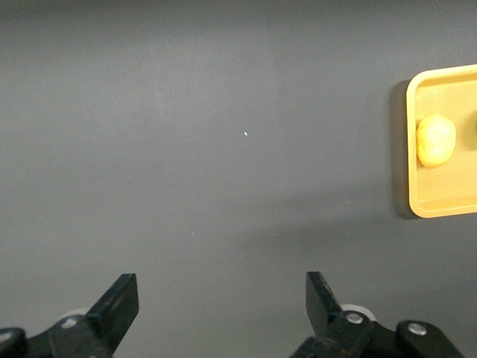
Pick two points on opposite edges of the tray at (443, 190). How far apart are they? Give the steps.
Actual size ≈ 26.4 cm
Opposite edges: (441, 69), (441, 215)
Size in pixels = 215 − 69 = 146 px
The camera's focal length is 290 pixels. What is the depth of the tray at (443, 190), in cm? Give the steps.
Distance = focal length × actual size ÷ size in pixels = 290 × 26.4 ÷ 146 = 52.4 cm
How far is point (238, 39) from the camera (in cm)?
51.0
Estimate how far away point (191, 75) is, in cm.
52.1
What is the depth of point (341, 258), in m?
0.580
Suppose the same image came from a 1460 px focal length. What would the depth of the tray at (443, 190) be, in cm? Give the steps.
Distance = focal length × actual size ÷ size in pixels = 1460 × 26.4 ÷ 146 = 264.0 cm
